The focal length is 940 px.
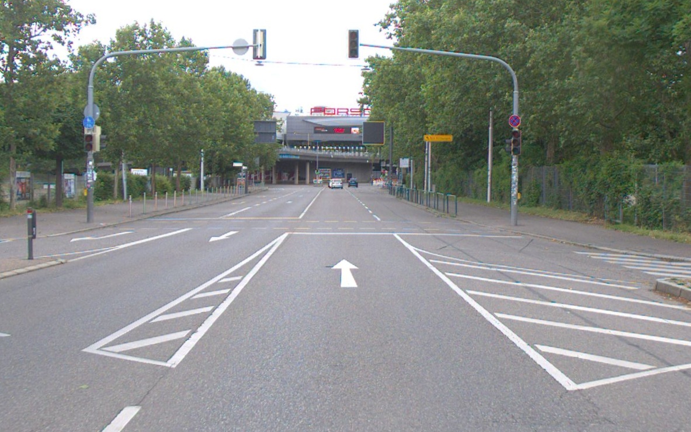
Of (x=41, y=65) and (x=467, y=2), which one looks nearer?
(x=41, y=65)

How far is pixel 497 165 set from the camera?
59.6m

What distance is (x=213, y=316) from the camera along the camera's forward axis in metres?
11.0

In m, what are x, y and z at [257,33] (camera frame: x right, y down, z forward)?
(-3.13, -6.21, 33.43)

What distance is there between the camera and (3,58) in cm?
3718

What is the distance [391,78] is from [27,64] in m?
39.3

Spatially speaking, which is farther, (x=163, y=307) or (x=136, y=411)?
(x=163, y=307)

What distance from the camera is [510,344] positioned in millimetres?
9146

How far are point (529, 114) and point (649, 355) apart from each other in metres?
31.0

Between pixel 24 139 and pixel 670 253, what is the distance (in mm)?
24345

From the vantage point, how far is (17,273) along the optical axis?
15.4 meters

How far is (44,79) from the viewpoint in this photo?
34.8m

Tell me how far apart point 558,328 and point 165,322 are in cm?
430

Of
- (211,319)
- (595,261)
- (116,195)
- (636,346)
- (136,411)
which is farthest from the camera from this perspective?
(116,195)

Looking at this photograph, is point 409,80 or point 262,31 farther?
point 409,80

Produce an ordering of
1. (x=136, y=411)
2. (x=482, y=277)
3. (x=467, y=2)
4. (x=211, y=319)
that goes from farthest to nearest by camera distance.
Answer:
(x=467, y=2), (x=482, y=277), (x=211, y=319), (x=136, y=411)

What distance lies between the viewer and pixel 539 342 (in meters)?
9.23

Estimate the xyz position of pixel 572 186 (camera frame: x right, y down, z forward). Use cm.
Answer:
(978, -123, 4036)

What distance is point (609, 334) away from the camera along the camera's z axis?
32.1 ft

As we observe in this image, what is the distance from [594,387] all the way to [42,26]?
3531 cm

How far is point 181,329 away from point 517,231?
71.3 feet

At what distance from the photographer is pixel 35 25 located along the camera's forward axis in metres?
37.6

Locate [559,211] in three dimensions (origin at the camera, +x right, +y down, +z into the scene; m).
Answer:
(9.12, -0.19, 39.93)
